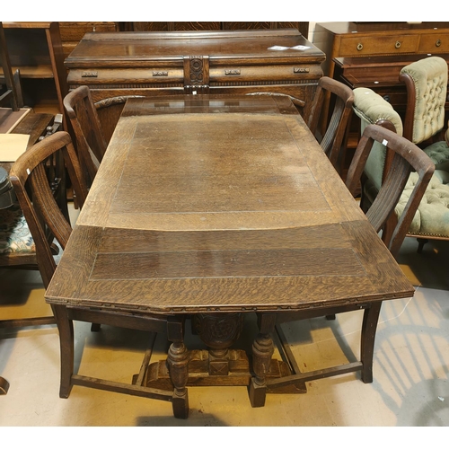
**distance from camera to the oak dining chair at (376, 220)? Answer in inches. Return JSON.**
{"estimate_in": 81.5}

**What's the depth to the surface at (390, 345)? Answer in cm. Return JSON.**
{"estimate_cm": 241.2}

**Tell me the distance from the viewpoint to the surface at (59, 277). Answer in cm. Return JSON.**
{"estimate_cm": 169.6}

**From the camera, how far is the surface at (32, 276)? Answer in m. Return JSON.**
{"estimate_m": 2.728}

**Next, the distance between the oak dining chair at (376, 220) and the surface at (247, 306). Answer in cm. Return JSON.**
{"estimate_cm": 63.7}

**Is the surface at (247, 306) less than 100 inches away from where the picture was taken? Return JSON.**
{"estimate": true}

